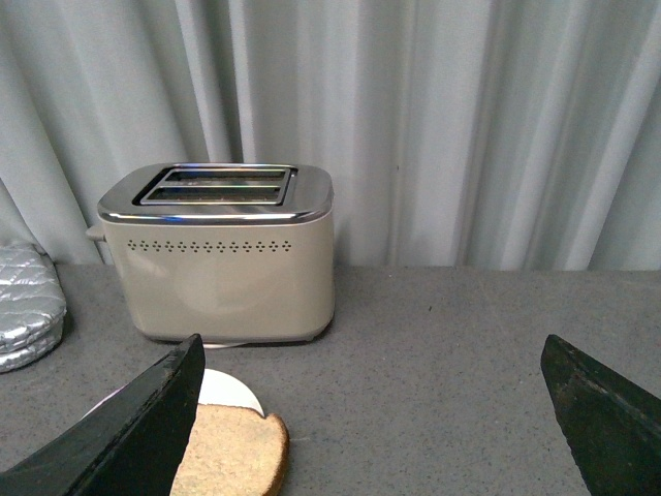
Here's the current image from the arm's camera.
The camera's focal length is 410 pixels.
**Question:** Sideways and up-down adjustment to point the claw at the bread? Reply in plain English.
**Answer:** Adjust 3.5 inches to the left and 9.9 inches down.

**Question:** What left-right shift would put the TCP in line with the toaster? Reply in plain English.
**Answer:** My estimate is 4.7 inches to the left.

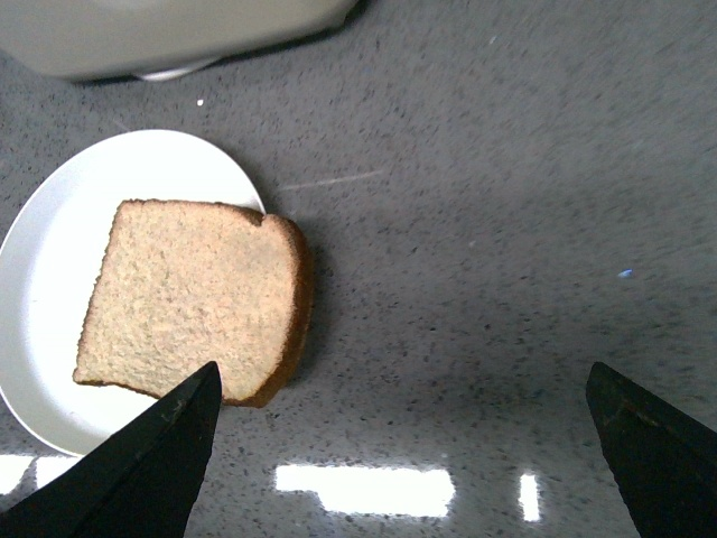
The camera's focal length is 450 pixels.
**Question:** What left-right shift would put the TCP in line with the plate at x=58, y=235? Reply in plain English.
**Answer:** My estimate is 7.8 inches to the left.

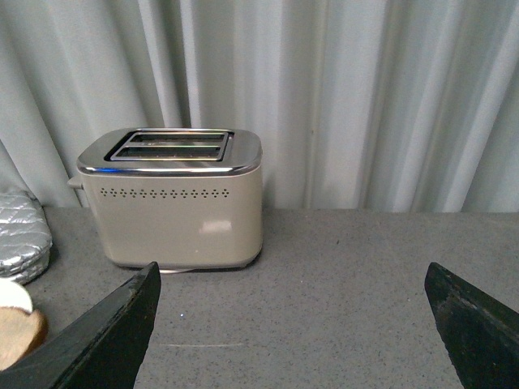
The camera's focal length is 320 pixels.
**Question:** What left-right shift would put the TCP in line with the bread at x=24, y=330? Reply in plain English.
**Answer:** My estimate is 11.1 inches to the left.

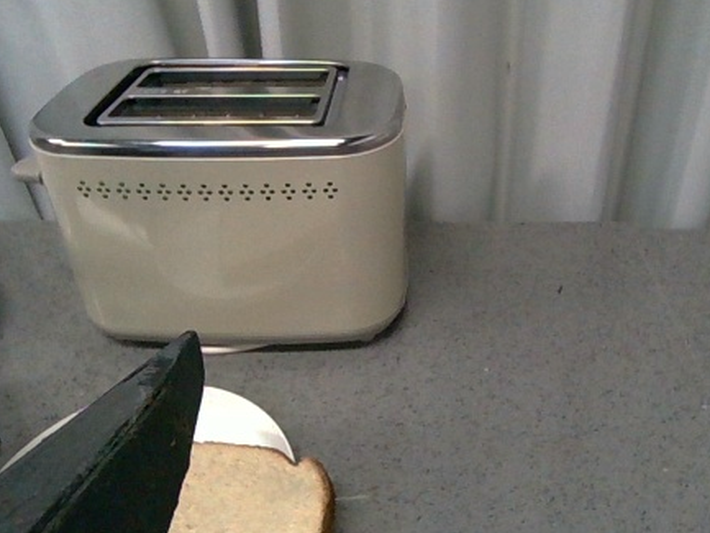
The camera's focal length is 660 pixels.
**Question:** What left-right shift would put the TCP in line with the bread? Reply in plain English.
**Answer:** My estimate is 3.5 inches to the left.

